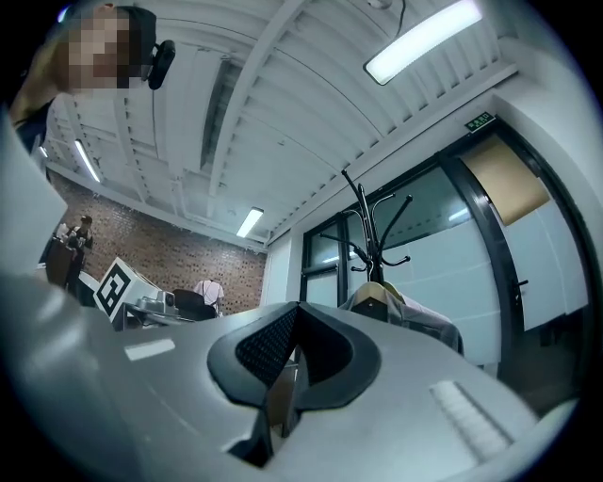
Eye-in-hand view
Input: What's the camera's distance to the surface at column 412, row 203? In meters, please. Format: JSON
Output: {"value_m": 1.39}
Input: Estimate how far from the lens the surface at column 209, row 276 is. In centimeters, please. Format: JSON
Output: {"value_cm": 283}
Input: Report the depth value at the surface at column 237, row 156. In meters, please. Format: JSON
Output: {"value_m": 1.74}
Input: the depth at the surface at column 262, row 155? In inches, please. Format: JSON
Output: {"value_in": 68}
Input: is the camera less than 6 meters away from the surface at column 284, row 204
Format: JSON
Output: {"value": true}
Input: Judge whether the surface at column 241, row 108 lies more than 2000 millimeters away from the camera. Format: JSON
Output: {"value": false}
